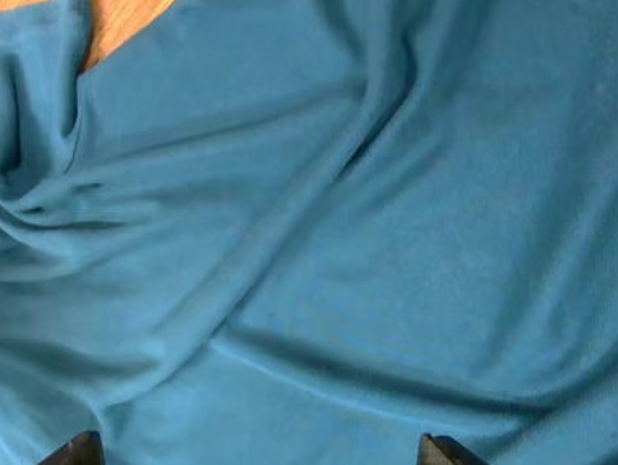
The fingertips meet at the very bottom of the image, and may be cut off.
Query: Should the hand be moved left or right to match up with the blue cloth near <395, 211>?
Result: right
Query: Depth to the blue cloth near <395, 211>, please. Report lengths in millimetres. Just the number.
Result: 276
